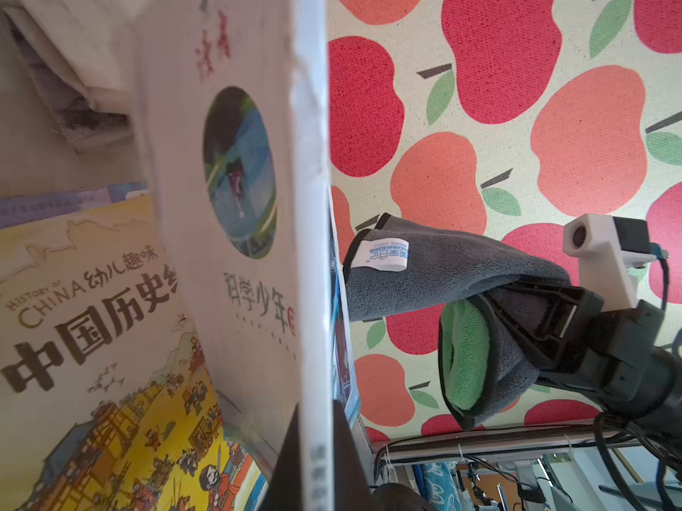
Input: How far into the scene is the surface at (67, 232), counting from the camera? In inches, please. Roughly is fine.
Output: roughly 6 in
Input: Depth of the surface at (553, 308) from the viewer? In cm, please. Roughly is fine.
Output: roughly 24 cm
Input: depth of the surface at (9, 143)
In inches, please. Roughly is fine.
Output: roughly 6 in
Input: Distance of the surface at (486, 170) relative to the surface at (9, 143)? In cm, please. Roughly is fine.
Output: roughly 51 cm
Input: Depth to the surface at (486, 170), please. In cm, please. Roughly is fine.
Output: roughly 45 cm
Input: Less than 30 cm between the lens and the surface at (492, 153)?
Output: no
